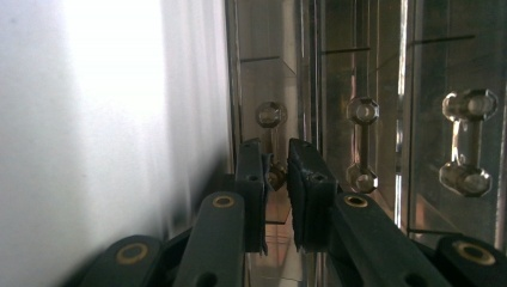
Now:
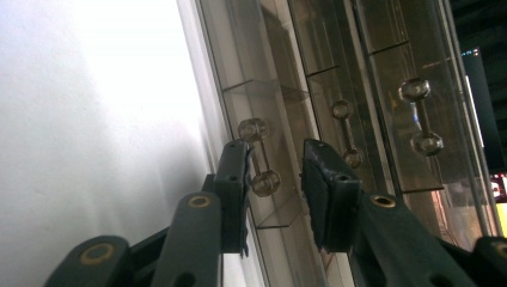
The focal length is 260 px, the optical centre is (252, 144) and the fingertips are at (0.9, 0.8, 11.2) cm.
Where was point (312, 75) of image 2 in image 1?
[328, 54]
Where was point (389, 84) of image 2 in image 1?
[437, 88]
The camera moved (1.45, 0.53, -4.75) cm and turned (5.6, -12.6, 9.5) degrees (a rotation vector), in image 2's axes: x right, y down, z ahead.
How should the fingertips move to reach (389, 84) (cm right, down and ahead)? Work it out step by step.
Same point in image 1: (437, 88)
Lens distortion: small
Without the rotation = (437, 88) rotated by (-5.6, 12.6, -9.5) degrees = (521, 65)
Disparity in x = 521 − 389 = 132 px
Pixels from centre = 521 − 252 = 269 px
Depth = (focal length × move right − pixels from centre × move ahead) / disparity = (260 × 1.45 − 269 × (-4.75)) / 132 = (377 − (-1277.75)) / 132 = 1654.75 / 132 = 12.5 cm
Right of the camera = (x − centre x) × depth / focal length = (389 − 252) × 12.5 / 260 = 6.6 cm
Down from the camera = (y − centre y) × depth / focal length = (84 − 144) × 12.5 / 260 = -2.9 cm
From the fingertips = (right, down, depth) − fingertips = (6.6, -2.9, 12.5) − (0.9, 0.8, 11.2) = (5.7, -3.7, 1.3) cm
Is that point where the fingertips would close? no
